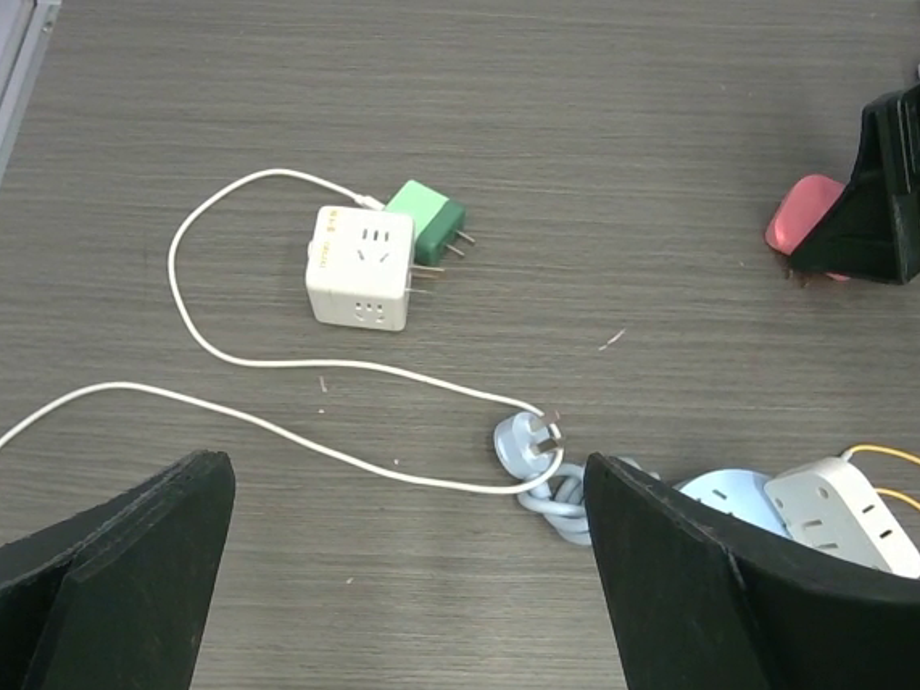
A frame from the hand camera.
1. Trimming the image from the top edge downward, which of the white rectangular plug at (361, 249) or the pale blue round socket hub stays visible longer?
the pale blue round socket hub
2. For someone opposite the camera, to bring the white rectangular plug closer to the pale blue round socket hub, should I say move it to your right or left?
left
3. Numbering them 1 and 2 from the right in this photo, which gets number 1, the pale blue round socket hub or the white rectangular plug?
the pale blue round socket hub
